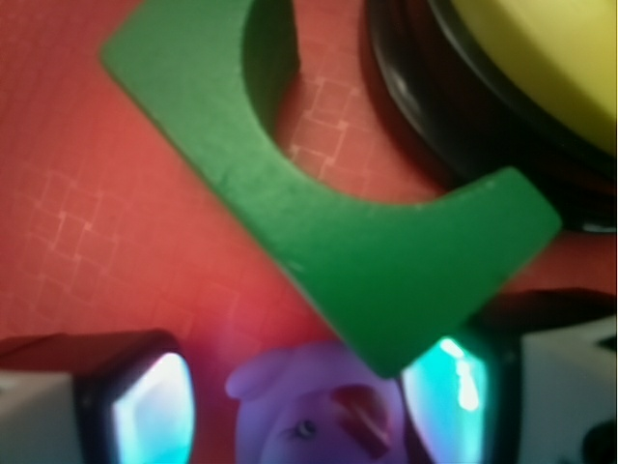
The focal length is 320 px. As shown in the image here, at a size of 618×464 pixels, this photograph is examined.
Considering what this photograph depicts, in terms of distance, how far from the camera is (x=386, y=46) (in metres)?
0.06

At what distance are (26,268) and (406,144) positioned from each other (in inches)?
3.81

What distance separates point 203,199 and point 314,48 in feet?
0.14

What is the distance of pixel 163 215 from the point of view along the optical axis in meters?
0.07

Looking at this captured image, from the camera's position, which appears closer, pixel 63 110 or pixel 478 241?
pixel 478 241

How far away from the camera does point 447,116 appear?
0.185ft

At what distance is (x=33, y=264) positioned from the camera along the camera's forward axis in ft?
0.25

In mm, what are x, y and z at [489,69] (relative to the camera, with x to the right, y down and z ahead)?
(29, -25, 44)

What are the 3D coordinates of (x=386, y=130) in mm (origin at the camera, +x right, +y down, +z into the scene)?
(20, -23, 69)

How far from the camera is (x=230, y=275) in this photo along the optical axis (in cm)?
7.1

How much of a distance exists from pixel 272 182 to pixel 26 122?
0.09 meters

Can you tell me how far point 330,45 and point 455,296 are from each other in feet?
0.21

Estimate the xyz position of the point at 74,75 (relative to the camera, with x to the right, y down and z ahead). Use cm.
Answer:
(-5.9, -4.3, 8.0)

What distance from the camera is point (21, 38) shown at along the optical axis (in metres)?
0.08

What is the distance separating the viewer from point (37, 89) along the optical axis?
8.1 centimetres

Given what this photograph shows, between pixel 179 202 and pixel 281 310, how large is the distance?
34 mm

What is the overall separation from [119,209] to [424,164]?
0.07 metres

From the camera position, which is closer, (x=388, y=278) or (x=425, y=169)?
(x=388, y=278)

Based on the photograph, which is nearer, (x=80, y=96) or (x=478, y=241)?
(x=478, y=241)

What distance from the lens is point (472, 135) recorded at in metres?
0.06

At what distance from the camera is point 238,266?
0.232 feet
